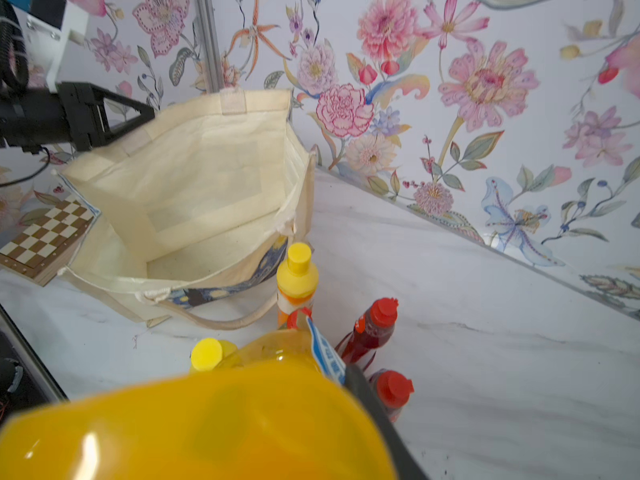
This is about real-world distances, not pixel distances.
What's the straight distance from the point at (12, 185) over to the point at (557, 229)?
about 116.9 cm

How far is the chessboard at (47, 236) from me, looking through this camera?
about 52.6 cm

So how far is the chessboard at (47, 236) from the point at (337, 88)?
about 73.5 cm

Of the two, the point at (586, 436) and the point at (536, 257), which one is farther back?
the point at (536, 257)

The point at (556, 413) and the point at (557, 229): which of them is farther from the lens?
the point at (557, 229)

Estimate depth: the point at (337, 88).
about 65.8 cm

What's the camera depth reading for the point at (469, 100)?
about 55.3 cm

